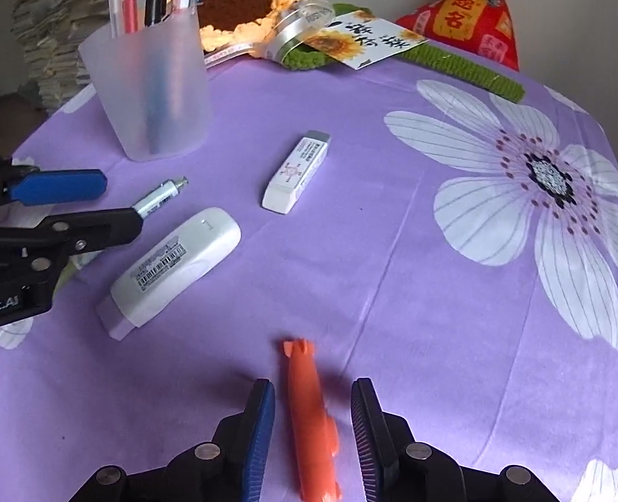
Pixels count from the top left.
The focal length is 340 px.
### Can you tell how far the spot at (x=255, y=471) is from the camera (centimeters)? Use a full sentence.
The distance from the camera to the spot at (x=255, y=471) is 7.4 cm.

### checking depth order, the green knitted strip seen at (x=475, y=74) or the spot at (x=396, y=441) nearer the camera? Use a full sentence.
Between the green knitted strip seen at (x=475, y=74) and the spot at (x=396, y=441), the one more in the foreground is the spot at (x=396, y=441).

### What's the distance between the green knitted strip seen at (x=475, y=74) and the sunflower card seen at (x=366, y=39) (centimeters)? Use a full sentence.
The segment joining the green knitted strip seen at (x=475, y=74) and the sunflower card seen at (x=366, y=39) has a length of 10.9 cm.

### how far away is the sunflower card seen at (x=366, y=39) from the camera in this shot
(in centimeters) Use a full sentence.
The camera is separated from the sunflower card seen at (x=366, y=39) by 26.3 cm.

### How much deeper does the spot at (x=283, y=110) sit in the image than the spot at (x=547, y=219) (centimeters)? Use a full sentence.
The depth of the spot at (x=283, y=110) exceeds that of the spot at (x=547, y=219) by 5.3 cm.

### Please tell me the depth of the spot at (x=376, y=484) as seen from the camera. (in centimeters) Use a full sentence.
Along the camera's viewing axis, the spot at (x=376, y=484) is 6.6 cm out.

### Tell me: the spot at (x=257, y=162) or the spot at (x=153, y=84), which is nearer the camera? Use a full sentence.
Depth-wise, of the spot at (x=257, y=162) and the spot at (x=153, y=84), the nearer is the spot at (x=153, y=84).

